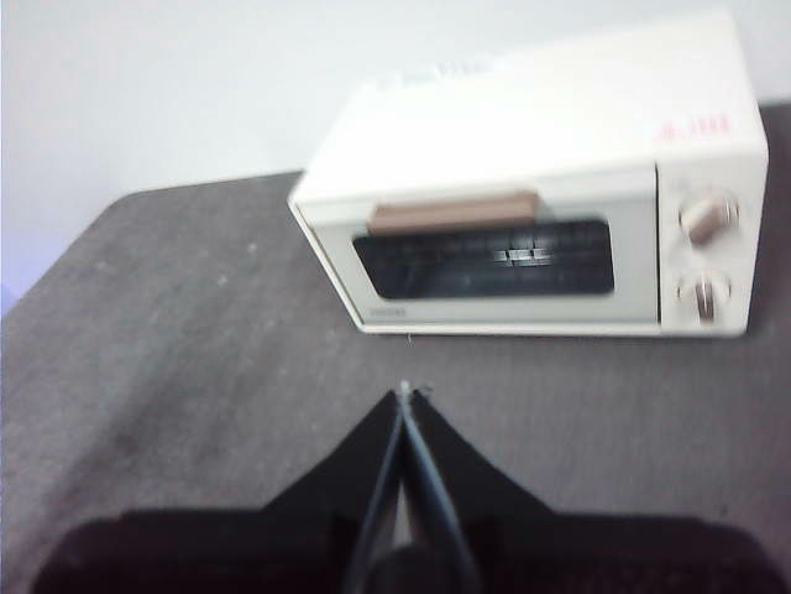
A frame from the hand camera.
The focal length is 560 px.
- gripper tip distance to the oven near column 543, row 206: 322 mm
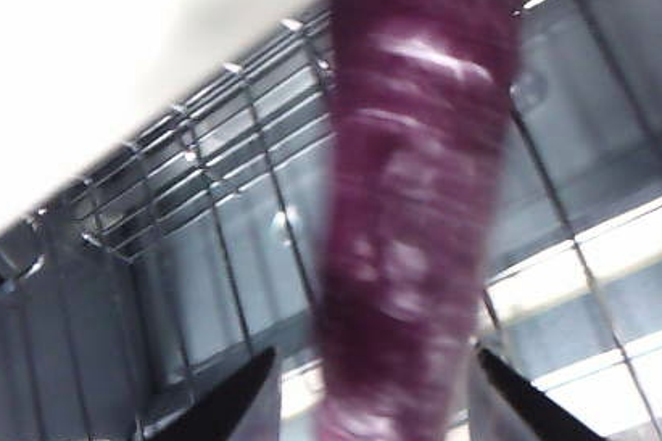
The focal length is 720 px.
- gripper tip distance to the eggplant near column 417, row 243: 23 mm
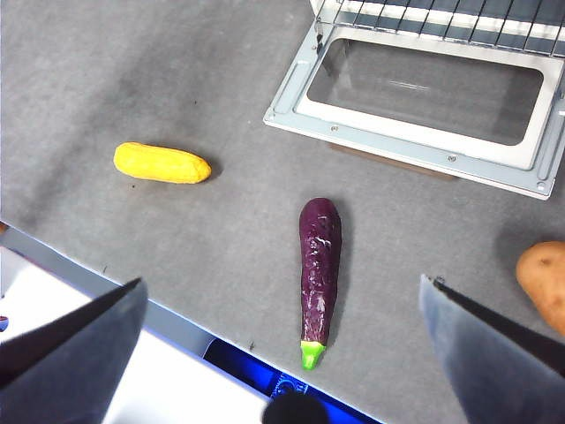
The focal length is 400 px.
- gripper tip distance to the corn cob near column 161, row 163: 387 mm
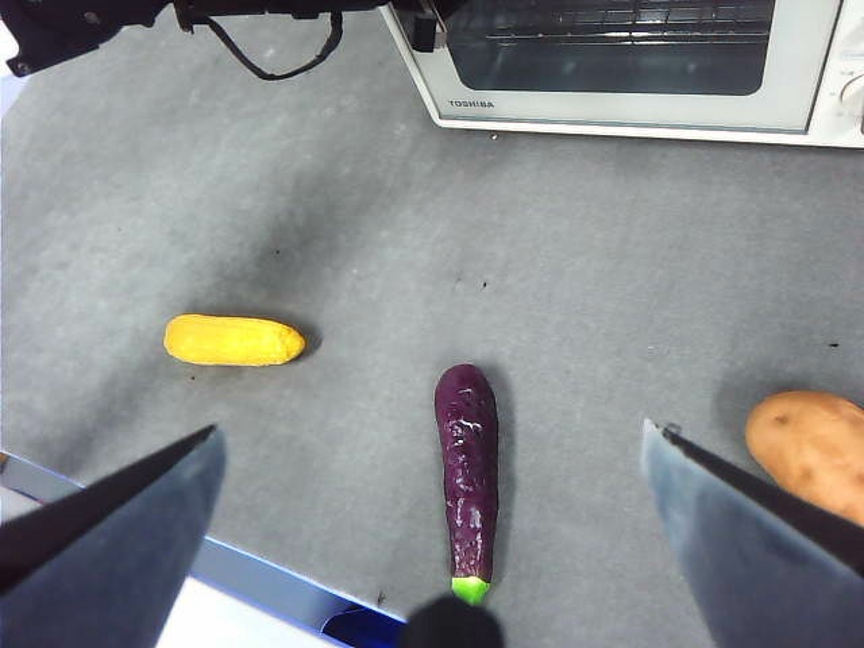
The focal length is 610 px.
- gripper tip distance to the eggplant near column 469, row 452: 285 mm
